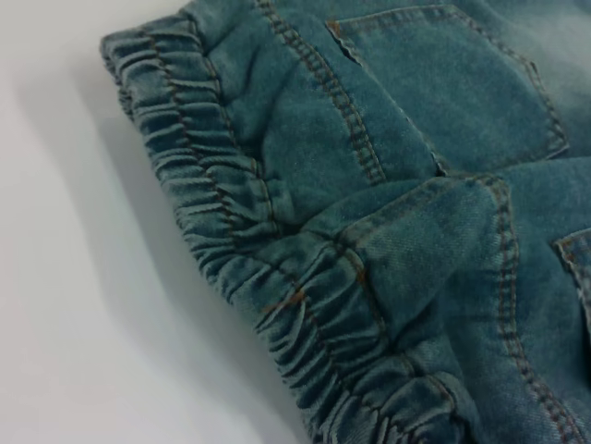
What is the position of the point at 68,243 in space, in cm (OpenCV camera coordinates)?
(-8.2, 0.7, 21.2)

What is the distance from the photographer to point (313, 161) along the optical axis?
0.805 ft

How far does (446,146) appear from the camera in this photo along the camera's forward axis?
28.4 cm

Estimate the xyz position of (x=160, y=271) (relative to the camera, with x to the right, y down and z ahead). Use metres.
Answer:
(-0.050, 0.018, 0.218)

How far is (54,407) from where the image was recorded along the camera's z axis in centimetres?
18.5

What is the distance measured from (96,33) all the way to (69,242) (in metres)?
0.11

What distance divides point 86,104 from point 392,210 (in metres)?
0.14

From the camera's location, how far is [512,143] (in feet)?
0.99

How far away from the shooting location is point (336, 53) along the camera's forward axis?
28.2 centimetres

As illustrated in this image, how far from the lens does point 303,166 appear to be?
24.3 centimetres

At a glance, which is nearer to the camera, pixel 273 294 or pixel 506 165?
pixel 273 294

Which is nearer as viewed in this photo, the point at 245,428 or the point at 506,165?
the point at 245,428

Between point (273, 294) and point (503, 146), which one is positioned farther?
point (503, 146)

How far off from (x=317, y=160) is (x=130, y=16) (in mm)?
117

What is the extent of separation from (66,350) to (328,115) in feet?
0.48

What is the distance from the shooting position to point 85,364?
7.63 inches

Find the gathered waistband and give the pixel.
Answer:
(276,277)

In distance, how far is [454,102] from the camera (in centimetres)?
30.2
